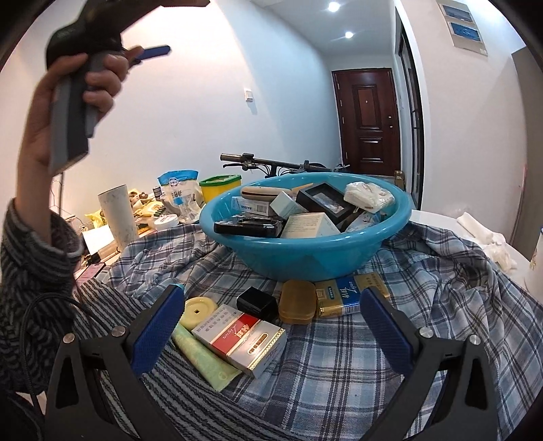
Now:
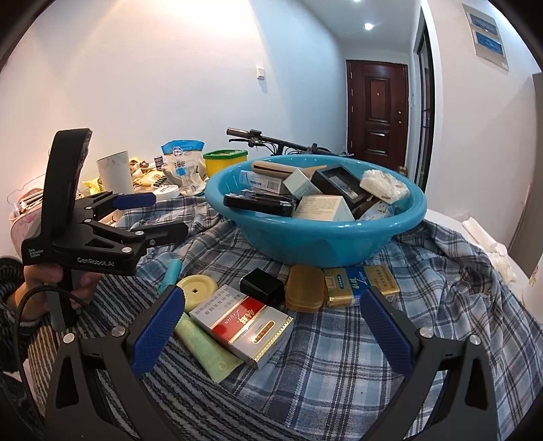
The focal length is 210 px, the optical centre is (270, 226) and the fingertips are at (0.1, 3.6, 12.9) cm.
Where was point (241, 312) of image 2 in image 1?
[238, 327]
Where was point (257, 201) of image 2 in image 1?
[243, 226]
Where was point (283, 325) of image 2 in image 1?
[275, 336]
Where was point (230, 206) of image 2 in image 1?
[221, 232]
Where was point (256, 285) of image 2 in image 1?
[250, 302]
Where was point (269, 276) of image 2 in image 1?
[263, 294]
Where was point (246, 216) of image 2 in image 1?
[236, 241]
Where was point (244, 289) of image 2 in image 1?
[241, 306]
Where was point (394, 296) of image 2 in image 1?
[388, 300]
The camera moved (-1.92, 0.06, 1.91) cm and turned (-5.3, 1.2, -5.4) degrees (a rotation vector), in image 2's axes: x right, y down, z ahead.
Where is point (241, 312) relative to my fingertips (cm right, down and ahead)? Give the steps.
In image 1: (238, 327)
Lens distortion: too large to triangulate
Depth by eye ≈ 18.6 cm
Right of the camera ≈ -2.7 cm
Down from the camera ≈ 8.1 cm
Offset = (right, down, depth) − fingertips = (-2.7, 8.1, 18.6) − (0.1, 3.6, 12.9) = (-2.8, 4.5, 5.7) cm
Between the fingers? no
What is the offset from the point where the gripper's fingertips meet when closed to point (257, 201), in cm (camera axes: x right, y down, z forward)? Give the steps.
In image 1: (243, 226)
Lens distortion: small
With the camera's turn undone = (243, 226) rotated by (5.3, -1.2, 5.4) degrees = (239, 204)
Shift in x = 239 − 257 = -18 px
Pixels from centre = 239 − 270 = -31 px
Depth = (focal length × move right − pixels from centre × move ahead) / shift = (210 × (-1.92) − (-31) × 1.91) / (-18) = (-403.2 − (-59.21)) / (-18) = -343.99 / (-18) = 19.1 cm
Right of the camera = (x − centre x) × depth / focal length = (257 − 270) × 19.1 / 210 = -1.2 cm
Down from the camera = (y − centre y) × depth / focal length = (201 − 226) × 19.1 / 210 = -2.3 cm
Offset = (right, down, depth) − fingertips = (-1.2, -2.3, 19.1) − (0.1, 3.6, 12.9) = (-1.3, -5.9, 6.2) cm
Between the fingers? no
